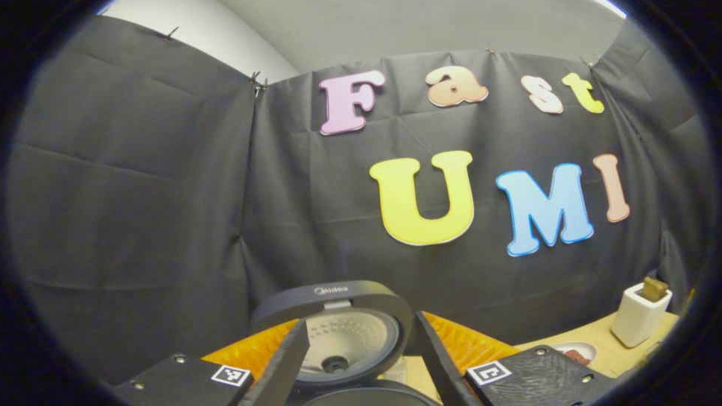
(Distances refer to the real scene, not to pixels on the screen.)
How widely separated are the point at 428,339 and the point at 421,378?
673 millimetres

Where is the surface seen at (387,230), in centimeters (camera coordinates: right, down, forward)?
(8.9, 10.4, 78.4)

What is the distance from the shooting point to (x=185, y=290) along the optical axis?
0.553 metres

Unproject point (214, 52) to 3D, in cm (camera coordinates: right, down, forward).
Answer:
(-133.6, -156.6, 144.1)

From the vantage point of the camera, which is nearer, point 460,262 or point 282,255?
point 460,262

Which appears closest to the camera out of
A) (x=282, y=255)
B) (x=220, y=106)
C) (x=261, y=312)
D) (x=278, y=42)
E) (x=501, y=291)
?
(x=261, y=312)

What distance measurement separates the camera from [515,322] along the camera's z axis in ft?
1.996

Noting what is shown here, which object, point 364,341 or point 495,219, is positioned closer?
point 364,341

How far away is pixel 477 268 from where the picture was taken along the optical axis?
693mm

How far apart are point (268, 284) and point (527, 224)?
96.1 centimetres

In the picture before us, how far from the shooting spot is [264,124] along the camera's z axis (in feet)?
3.378

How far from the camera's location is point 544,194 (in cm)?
67.9

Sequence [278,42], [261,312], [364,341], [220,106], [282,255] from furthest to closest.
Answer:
[278,42] > [220,106] > [282,255] > [364,341] > [261,312]

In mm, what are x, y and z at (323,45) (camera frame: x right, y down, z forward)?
(-468, -2229, 2320)

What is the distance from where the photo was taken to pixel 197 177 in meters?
0.731

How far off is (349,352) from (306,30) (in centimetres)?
320.2

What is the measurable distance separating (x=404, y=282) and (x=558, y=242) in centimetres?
59.8

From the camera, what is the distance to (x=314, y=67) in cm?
275.2

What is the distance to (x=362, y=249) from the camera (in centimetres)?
78.6

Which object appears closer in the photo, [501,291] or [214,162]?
[501,291]

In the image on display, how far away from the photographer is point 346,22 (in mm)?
1920

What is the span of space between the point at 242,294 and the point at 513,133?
1.224 metres

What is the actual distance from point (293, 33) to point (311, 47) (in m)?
0.341
